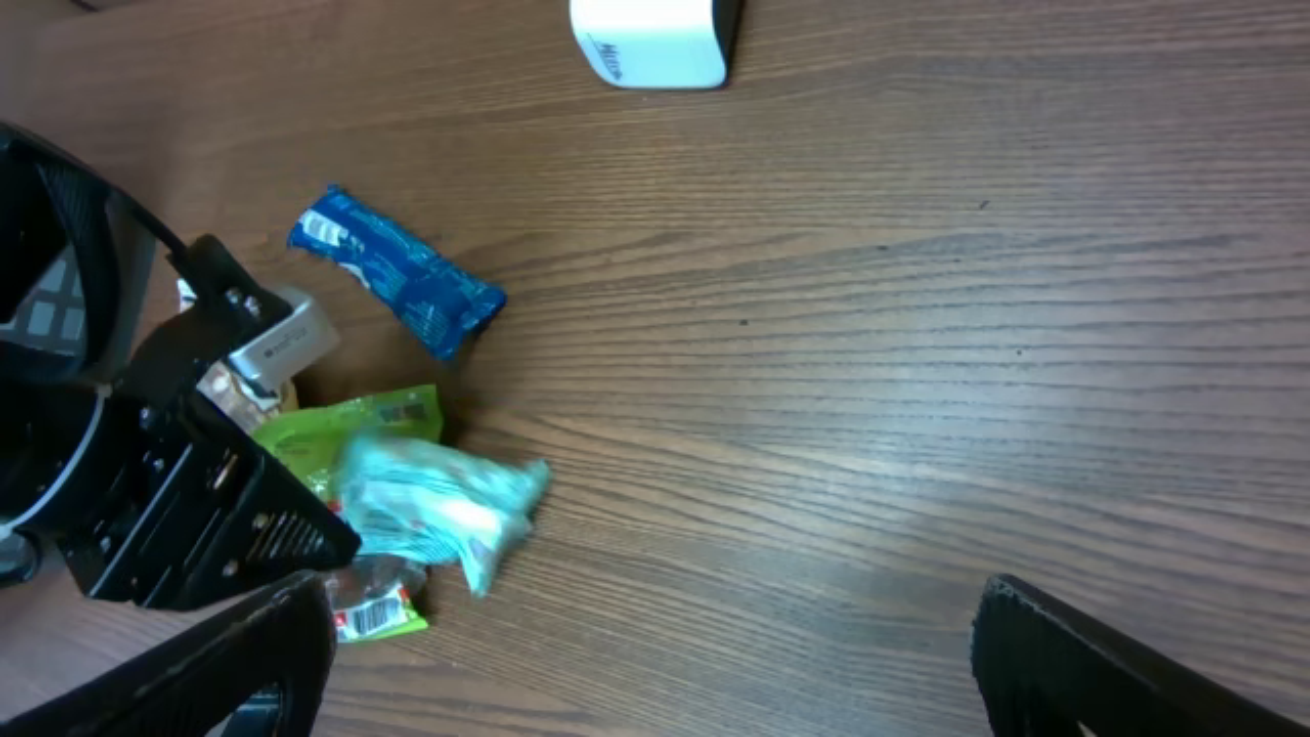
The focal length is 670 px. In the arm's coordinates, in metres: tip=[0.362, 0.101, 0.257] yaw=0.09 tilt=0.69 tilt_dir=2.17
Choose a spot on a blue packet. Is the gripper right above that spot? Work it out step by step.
Blue packet: at (443, 299)
Where the gripper would land: (845, 514)
Offset right in the picture ≈ -0.243 m
Offset up in the picture ≈ 0.129 m
Picture right, in the arm's axes = (cos(yaw), sin(yaw)) = (cos(0.09), sin(0.09)) = (0.996, 0.090)
Picture up, in the arm's axes = (-sin(yaw), cos(yaw)) = (-0.090, 0.996)
Move = offset right × picture right + offset up × picture up = -0.243 × (0.996, 0.090) + 0.129 × (-0.090, 0.996) = (-0.254, 0.107) m
Goal = tip + move = (0.362, 0.101) + (-0.254, 0.107) = (0.108, 0.208) m
Distance to move = √((-0.254)² + 0.107²) = 0.276 m
Lined up (within 0.02 m)? 0.276 ≥ 0.02, so no
